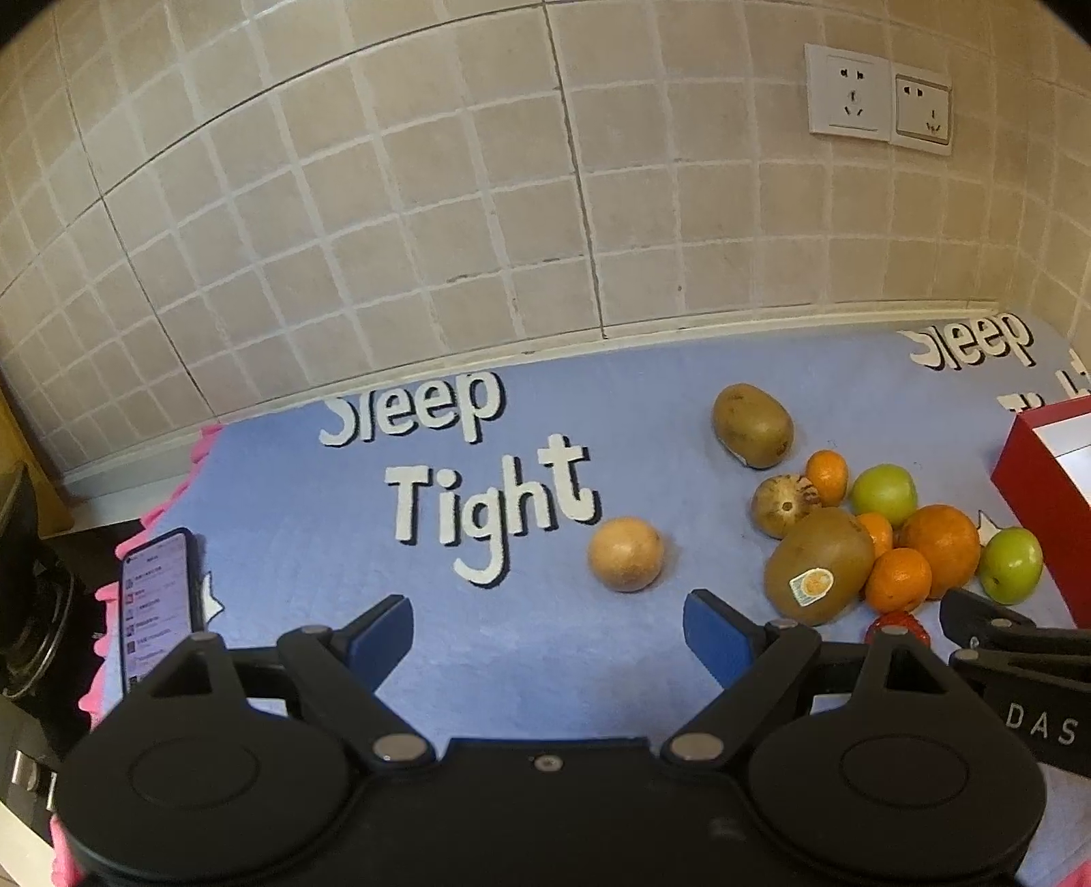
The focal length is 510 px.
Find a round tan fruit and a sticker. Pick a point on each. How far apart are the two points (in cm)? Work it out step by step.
Round tan fruit: pixel (626, 553), depth ~ 28.9 cm
Sticker: pixel (811, 587), depth ~ 24.1 cm
Difference across the image ~ 9.6 cm
Depth difference = 28.9 - 24.1 = 4.8 cm
Straight-line distance = sqrt(difference across the image**2 + depth difference**2) = sqrt(9.6**2 + 4.8**2) = 10.7 cm
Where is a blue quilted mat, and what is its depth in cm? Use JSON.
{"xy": [287, 546], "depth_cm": 34.2}
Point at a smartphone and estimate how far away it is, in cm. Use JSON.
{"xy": [159, 601], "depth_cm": 27.8}
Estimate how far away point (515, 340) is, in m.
0.469
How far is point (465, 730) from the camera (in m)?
0.257
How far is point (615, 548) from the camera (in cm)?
29.1
